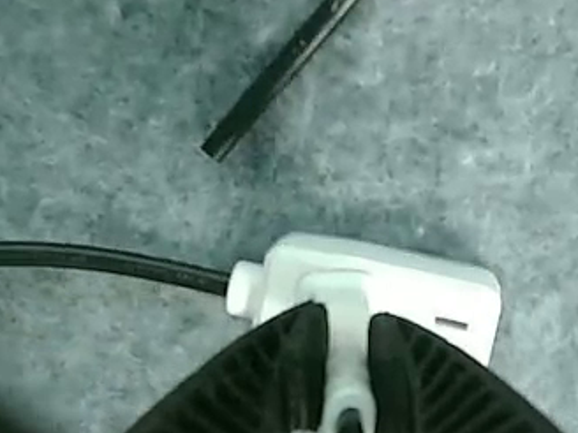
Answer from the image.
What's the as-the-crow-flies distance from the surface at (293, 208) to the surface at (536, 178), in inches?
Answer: Approx. 2.1 in.
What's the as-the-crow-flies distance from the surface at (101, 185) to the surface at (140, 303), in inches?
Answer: Approx. 1.1 in.
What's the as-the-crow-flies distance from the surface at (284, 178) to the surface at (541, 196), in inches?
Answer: Approx. 2.2 in.
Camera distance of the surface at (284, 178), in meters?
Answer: Approx. 0.171 m.
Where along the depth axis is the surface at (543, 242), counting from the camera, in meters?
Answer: Approx. 0.164 m.
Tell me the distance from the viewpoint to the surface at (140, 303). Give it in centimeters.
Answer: Approx. 18.6 cm.
